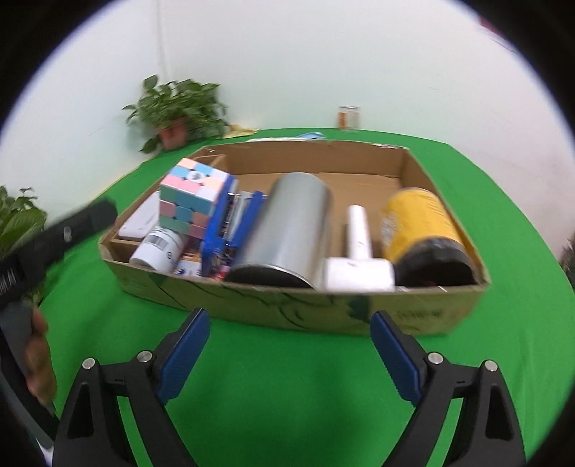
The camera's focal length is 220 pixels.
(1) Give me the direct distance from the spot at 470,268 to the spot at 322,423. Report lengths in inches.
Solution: 7 in
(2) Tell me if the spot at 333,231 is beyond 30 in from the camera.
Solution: No
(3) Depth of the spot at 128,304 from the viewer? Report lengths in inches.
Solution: 9 in
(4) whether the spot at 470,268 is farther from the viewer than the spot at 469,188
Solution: No
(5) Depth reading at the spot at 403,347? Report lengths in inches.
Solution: 3 in
